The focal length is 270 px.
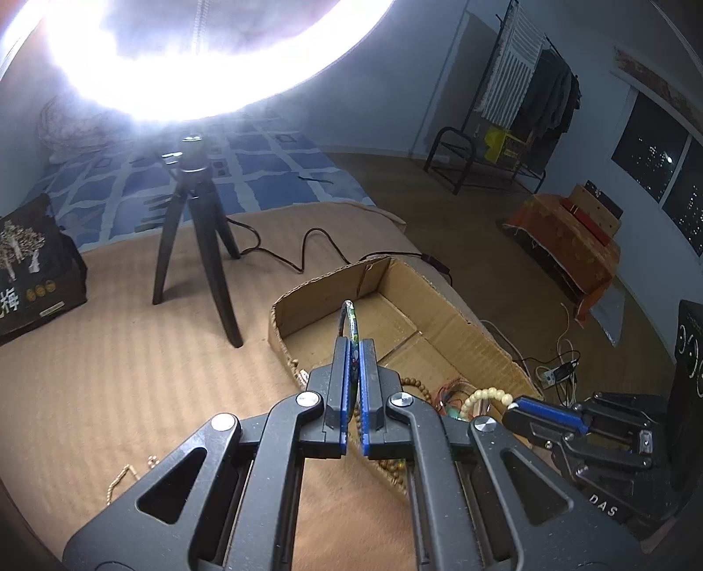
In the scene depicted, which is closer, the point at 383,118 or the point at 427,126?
the point at 383,118

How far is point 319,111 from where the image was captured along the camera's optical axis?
4.414 feet

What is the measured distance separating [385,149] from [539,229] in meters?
1.16

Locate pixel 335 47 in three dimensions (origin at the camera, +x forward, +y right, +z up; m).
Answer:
(0.137, -0.011, 0.159)

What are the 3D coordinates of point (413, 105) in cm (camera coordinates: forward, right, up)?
(156.9, 42.4, 118.6)

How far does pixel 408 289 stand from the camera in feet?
1.03

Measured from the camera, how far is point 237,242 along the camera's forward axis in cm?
35.9

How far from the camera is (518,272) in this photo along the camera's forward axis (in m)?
1.14

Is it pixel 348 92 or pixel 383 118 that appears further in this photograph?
pixel 383 118

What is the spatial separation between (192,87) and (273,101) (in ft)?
4.45

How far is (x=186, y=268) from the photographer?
304 millimetres

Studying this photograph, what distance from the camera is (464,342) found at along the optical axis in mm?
277

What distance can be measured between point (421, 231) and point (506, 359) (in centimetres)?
96.6

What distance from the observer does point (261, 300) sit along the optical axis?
30.4cm

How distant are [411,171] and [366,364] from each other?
5.902 ft

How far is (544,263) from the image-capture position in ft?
4.15

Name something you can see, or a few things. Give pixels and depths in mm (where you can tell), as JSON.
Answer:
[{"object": "thin dark bangle", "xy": [350, 318]}, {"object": "black bag", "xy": [35, 272]}, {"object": "bracelet", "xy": [483, 395]}, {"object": "open cardboard box", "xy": [457, 320], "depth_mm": 277}, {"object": "tripod", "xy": [210, 251], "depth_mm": 213}]

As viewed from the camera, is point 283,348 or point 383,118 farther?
point 383,118
